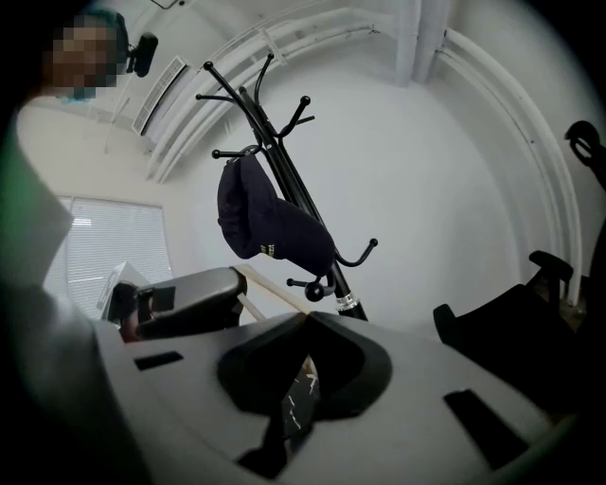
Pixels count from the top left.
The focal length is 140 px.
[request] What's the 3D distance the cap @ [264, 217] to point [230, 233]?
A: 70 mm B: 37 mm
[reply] A
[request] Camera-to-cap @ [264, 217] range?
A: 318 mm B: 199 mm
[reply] B
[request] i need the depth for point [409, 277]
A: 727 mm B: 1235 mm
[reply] A
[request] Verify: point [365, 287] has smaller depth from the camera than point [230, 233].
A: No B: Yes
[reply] A
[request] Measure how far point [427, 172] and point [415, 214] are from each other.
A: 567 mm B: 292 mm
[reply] B
